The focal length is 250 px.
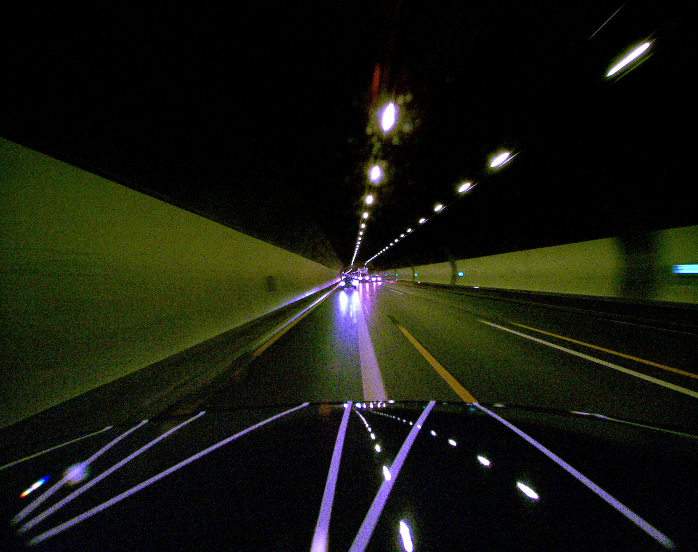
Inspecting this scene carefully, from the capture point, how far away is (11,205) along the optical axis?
2730mm

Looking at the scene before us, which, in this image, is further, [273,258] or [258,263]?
[273,258]

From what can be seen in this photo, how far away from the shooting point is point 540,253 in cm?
1699

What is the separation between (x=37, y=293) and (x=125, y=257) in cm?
127

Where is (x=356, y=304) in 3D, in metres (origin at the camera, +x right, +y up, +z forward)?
(0.31, -1.32, 12.37)

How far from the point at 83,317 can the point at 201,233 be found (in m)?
3.12

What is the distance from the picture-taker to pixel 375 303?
40.0ft

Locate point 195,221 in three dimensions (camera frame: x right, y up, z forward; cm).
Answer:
(-364, 134, 577)

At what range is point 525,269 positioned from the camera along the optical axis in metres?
18.6

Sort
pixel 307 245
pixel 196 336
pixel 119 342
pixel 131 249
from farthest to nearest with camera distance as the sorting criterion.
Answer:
pixel 307 245 → pixel 196 336 → pixel 131 249 → pixel 119 342

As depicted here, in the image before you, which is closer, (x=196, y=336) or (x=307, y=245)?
(x=196, y=336)

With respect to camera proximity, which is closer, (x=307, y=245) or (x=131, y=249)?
(x=131, y=249)

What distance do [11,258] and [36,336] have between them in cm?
93

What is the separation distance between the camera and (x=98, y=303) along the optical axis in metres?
3.67

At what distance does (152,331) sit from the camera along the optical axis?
177 inches

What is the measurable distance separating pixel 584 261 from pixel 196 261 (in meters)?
18.6

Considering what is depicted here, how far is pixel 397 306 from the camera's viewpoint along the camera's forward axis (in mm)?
10888

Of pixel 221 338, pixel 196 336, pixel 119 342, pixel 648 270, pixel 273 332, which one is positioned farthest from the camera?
pixel 648 270

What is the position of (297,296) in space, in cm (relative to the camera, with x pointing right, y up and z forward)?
(-340, -116, 1571)

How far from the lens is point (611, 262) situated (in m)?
12.4

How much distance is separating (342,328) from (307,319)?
7.46ft

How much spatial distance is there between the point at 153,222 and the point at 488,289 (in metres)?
14.8

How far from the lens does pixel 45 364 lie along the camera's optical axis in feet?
9.62
